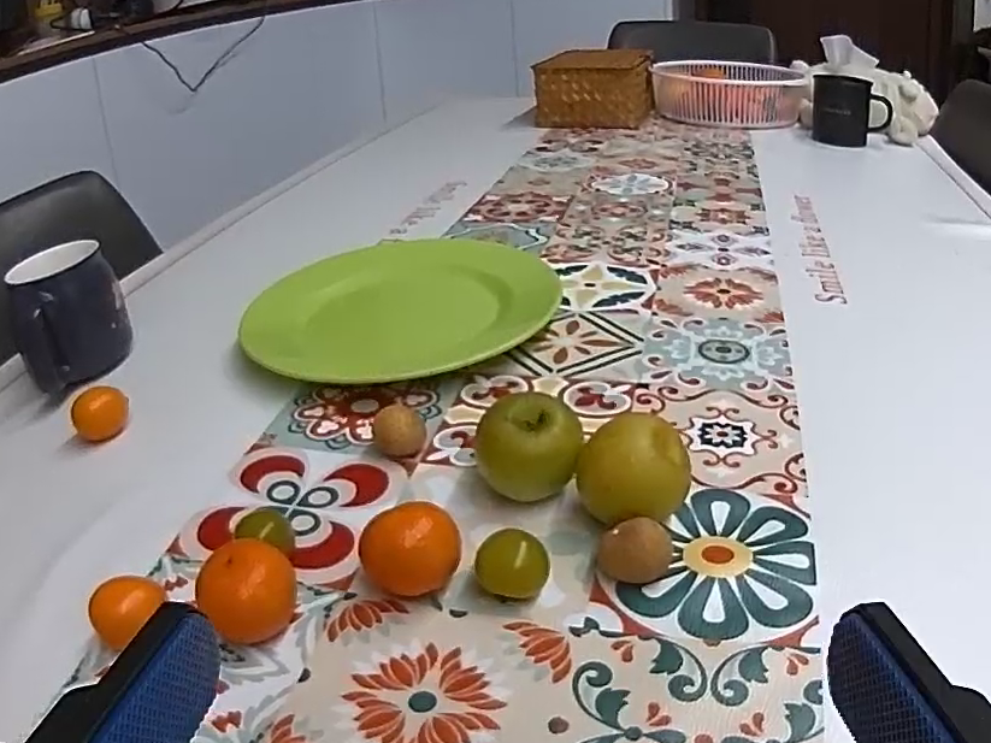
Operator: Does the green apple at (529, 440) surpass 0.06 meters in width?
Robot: No
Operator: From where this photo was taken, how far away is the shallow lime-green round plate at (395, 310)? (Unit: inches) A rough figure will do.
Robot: ~20 inches
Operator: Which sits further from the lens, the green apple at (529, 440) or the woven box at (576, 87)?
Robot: The woven box
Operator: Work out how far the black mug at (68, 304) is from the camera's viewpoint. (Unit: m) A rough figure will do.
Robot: ~0.43 meters
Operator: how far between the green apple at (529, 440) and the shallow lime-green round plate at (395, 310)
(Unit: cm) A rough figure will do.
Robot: ~23 centimeters
